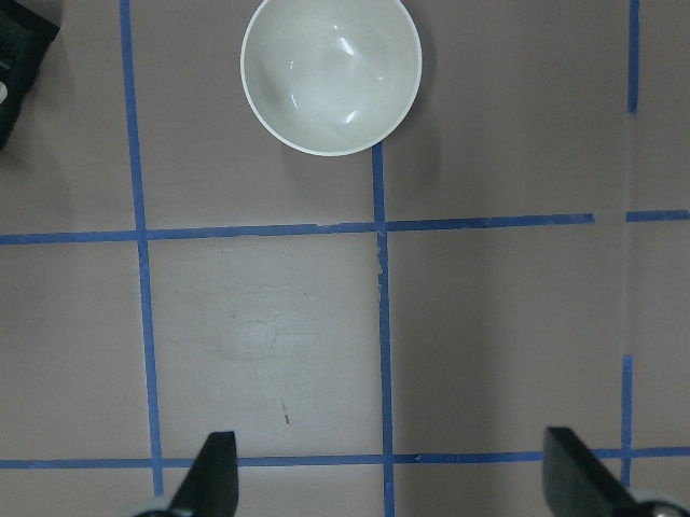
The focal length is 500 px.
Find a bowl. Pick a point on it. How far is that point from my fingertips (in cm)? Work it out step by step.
Where the fingertips would meet: at (386, 439), depth ≈ 16.0 cm
Bowl: at (331, 67), depth ≈ 47.7 cm
Forward = object depth − fingertip depth = 47.7 − 16.0 = 31.7 cm
Right of the fingertips ≈ -2.8 cm
Down from the fingertips ≈ -24.2 cm
Distance = √(forward² + right² + down²) = √(31.7² + (-2.8)² + (-24.2)²) = 40.0 cm
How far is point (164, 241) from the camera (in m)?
0.496
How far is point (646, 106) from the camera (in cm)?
47.0
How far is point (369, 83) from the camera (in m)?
0.477
